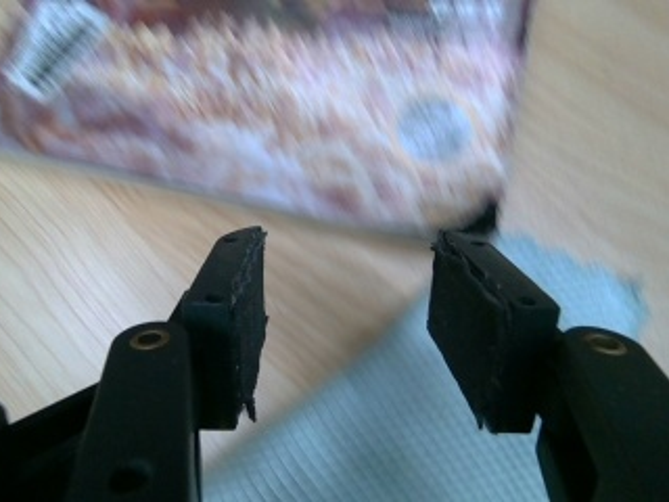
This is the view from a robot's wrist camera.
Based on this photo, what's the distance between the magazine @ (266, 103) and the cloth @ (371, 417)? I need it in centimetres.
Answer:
Just about 11.1 cm.
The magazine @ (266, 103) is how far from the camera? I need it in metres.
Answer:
I'd say 0.157 m.
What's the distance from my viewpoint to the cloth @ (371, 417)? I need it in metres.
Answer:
Approximately 0.146 m.
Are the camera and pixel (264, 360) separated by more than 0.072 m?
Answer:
yes
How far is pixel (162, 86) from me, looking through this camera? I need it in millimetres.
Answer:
Its depth is about 159 mm.
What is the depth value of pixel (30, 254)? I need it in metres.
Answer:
Around 0.155 m.
